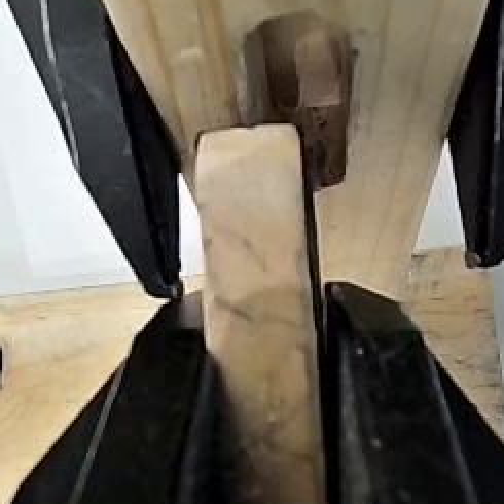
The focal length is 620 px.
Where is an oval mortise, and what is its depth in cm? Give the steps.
Location: (299, 52)
Edges: (249, 99), (348, 99)
Size in pixels = 348 - 249 = 99 px
Actual size ≈ 1.3 cm
Depth = focal length · actual size / size in pixels = 620 · 1.3 / 99 = 8.1 cm
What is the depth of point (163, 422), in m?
0.063
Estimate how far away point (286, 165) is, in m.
0.076
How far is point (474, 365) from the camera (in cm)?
19.1
